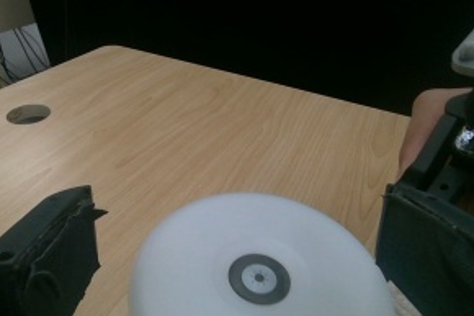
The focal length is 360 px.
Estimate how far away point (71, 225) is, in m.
0.077
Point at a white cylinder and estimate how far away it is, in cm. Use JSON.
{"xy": [262, 300], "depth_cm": 10.3}
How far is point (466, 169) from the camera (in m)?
0.160
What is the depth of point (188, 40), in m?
0.835
